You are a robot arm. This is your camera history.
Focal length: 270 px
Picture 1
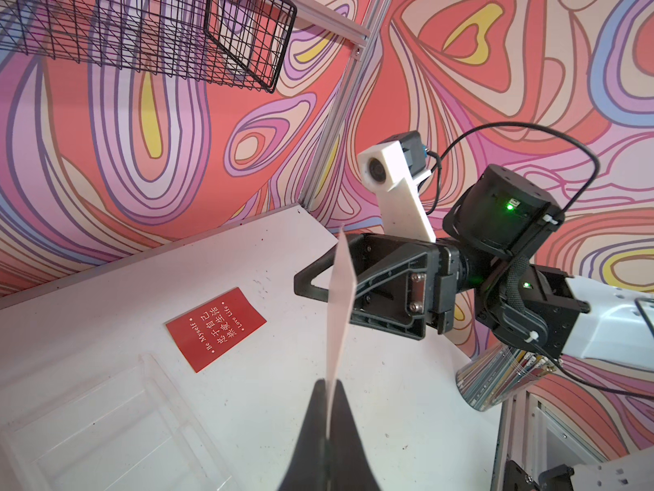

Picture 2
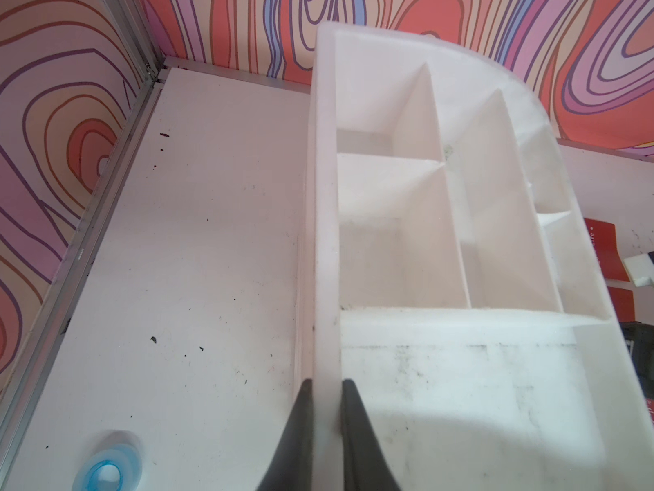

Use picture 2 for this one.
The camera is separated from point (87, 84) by 37.3 cm.
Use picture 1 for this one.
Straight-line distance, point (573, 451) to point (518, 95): 72.6 cm.
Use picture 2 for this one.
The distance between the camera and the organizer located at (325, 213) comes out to 10.8 cm.
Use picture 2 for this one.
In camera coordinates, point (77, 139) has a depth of 37.0 cm.
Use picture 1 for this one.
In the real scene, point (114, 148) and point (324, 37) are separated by 46.0 cm, point to point.
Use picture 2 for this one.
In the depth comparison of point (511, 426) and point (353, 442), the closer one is point (353, 442).
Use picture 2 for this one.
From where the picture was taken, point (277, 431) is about 30.6 cm away.
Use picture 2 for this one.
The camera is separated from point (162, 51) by 46.8 cm.
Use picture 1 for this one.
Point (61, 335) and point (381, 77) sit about 77.1 cm from each other.
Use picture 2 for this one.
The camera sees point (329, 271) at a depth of 10.1 cm.
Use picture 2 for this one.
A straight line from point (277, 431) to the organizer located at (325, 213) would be 28.9 cm long.
